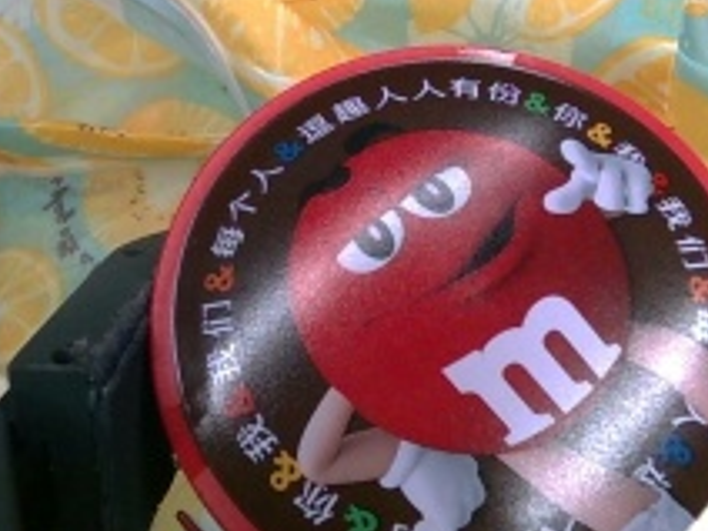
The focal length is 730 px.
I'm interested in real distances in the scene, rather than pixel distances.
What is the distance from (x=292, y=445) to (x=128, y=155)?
0.12 m

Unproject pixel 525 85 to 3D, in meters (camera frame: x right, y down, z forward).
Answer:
(0.021, -0.022, 0.086)

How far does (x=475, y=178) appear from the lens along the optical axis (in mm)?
82

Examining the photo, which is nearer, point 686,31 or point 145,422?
point 145,422

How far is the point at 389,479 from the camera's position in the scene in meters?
0.07

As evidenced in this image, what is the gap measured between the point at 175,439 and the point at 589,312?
0.04m

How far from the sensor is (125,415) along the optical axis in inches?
2.90

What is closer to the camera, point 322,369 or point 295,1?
point 322,369

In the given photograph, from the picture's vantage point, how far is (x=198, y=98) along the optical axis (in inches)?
8.01

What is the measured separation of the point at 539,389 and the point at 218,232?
0.04 meters

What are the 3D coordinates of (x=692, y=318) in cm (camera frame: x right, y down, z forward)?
(3.6, 0.6, 7.6)

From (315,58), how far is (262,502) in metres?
0.09

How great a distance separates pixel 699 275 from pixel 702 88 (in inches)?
3.73

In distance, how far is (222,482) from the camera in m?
0.07

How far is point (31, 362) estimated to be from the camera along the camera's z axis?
68 mm

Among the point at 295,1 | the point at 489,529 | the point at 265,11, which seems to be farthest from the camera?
the point at 295,1

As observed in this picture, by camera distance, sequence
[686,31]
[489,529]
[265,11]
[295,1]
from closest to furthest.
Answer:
[489,529] < [265,11] < [686,31] < [295,1]

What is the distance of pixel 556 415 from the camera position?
73mm

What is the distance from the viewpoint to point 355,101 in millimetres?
85

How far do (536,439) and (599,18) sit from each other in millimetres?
118

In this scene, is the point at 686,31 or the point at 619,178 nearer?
the point at 619,178

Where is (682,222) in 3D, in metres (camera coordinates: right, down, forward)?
(0.037, -0.005, 0.080)

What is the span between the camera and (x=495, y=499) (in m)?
0.07
